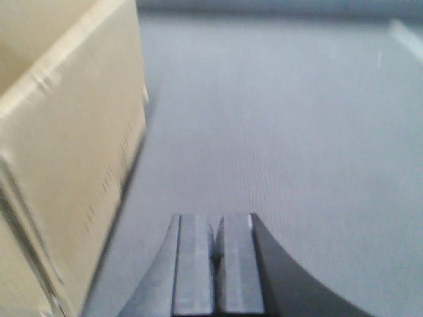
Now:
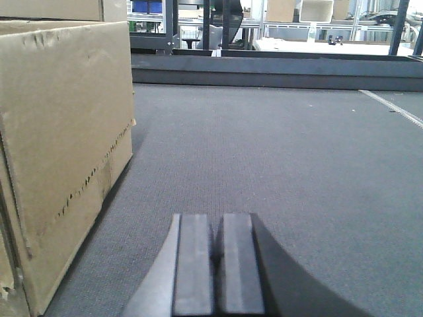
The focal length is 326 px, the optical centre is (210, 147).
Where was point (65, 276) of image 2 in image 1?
[92, 274]
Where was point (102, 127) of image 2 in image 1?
[115, 123]
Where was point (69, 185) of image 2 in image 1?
[88, 201]
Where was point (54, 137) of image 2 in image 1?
[71, 170]
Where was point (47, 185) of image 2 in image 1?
[70, 216]
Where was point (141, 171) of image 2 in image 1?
[155, 147]
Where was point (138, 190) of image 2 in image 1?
[153, 172]
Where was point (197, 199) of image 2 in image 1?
[212, 184]
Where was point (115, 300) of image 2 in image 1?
hidden
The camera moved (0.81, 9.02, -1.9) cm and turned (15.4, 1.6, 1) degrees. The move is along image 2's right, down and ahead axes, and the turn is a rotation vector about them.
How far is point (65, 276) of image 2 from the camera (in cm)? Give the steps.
Same point in image 1: (92, 274)
Lens distortion: small
With the camera's turn undone = (92, 274) rotated by (-15.4, -1.6, -1) degrees = (65, 395)
Shift in y = 395 - 276 = 119 px
Pixels from centre = 395 - 147 = 248 px
Depth = (focal length * move down - pixels from centre * move ahead) / shift = (326 * 9.02 - 248 * (-1.9)) / 119 = (2940.52 - (-471.2)) / 119 = 3411.72 / 119 = 28.7 cm
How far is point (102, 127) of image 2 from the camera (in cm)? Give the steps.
Same point in image 1: (115, 123)
Lens distortion: small
With the camera's turn undone = (115, 123) rotated by (-15.4, -1.6, -1) degrees = (104, 213)
Shift in y = 213 - 127 = 86 px
Pixels from centre = 213 - 147 = 66 px
Depth = (focal length * move down - pixels from centre * move ahead) / shift = (326 * 9.02 - 66 * (-1.9)) / 86 = (2940.52 - (-125.4)) / 86 = 3065.92 / 86 = 35.7 cm
